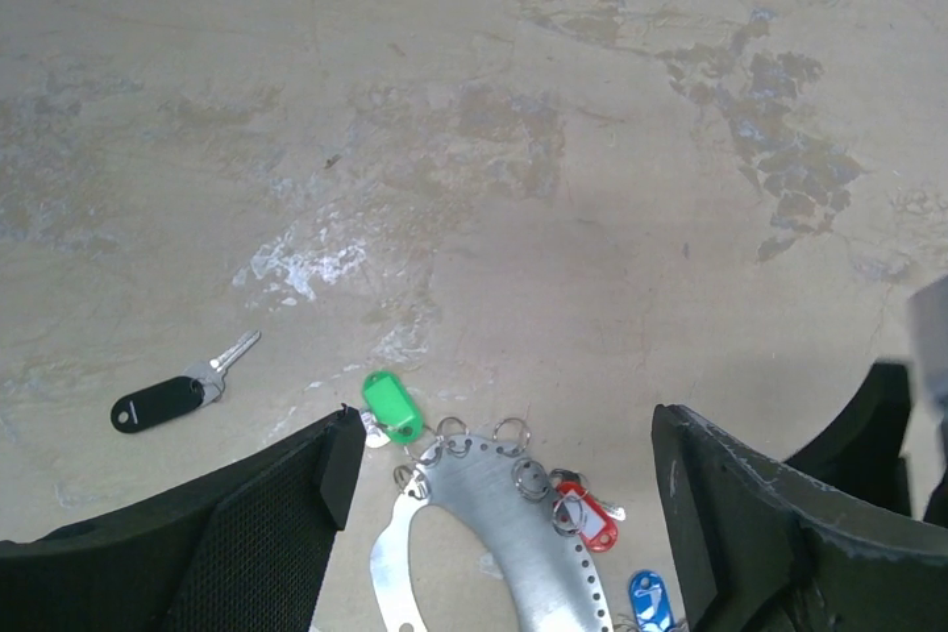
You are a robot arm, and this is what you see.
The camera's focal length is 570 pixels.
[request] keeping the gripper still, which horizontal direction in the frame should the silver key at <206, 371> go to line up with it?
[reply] right
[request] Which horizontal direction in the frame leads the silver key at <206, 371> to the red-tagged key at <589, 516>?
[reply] right
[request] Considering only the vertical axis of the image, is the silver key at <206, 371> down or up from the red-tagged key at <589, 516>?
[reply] up
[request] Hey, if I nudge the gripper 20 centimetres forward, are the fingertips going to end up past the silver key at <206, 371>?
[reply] Yes.
